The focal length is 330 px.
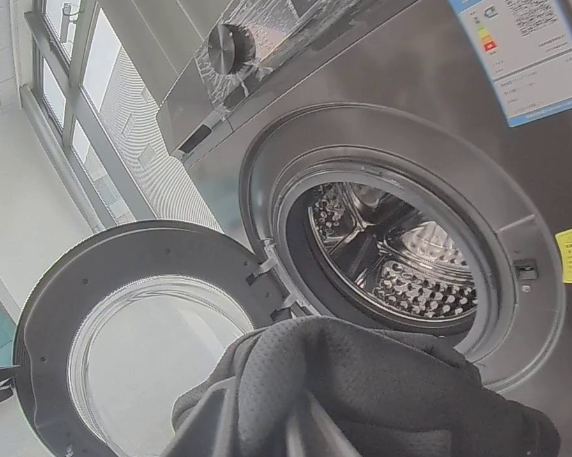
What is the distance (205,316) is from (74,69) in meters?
2.69

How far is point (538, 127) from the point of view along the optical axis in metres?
0.20

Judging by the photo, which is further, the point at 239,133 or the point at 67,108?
the point at 67,108

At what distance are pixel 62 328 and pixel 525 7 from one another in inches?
23.17

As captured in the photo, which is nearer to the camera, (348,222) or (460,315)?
(460,315)

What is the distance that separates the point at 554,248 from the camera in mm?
237

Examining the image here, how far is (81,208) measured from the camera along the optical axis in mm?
3457

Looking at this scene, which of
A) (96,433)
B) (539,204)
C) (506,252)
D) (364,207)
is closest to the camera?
(539,204)

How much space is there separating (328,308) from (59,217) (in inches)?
152.54

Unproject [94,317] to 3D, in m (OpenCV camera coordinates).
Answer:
(-0.267, 0.128, 0.414)

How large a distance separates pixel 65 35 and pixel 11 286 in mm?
2354

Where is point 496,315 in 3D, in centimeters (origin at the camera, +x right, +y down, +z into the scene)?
(22.5, 9.5, 32.0)

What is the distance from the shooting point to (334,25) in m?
0.25

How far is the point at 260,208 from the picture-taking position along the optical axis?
508mm

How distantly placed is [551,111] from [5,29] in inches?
143.67

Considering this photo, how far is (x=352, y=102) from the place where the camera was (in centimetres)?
29.3

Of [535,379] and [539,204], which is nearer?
[539,204]

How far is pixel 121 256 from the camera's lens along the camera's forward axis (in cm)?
44.0

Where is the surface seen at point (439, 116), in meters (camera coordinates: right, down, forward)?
(0.125, -0.089, 0.247)

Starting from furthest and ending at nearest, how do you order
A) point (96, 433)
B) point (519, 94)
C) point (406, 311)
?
point (406, 311), point (96, 433), point (519, 94)

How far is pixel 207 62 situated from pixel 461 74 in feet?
1.00

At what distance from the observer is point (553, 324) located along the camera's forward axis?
10.65 inches

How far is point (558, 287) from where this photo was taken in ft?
0.82
